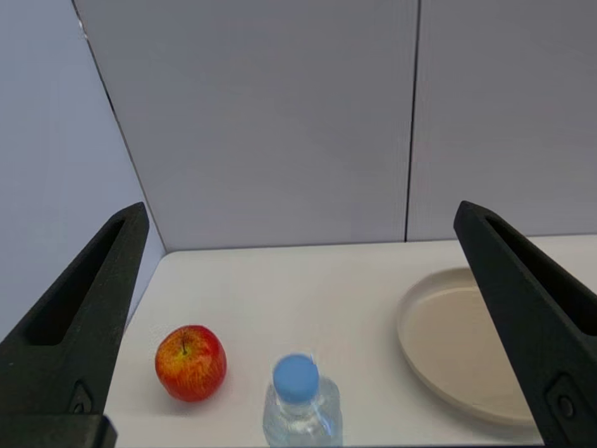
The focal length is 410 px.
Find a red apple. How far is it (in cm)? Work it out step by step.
Position in the image: (190, 358)
Opposite edges: (170, 334), (212, 392)
Span in the image = sqrt((212 - 170)^2 + (392 - 334)^2) = 72 px
True span: about 8.1 cm
Distance = focal length * true span / span in the image = 410 * 8.1 / 72 = 46.1 cm
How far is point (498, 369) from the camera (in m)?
0.448
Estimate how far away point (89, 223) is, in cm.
52.7
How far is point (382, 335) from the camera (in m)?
0.513
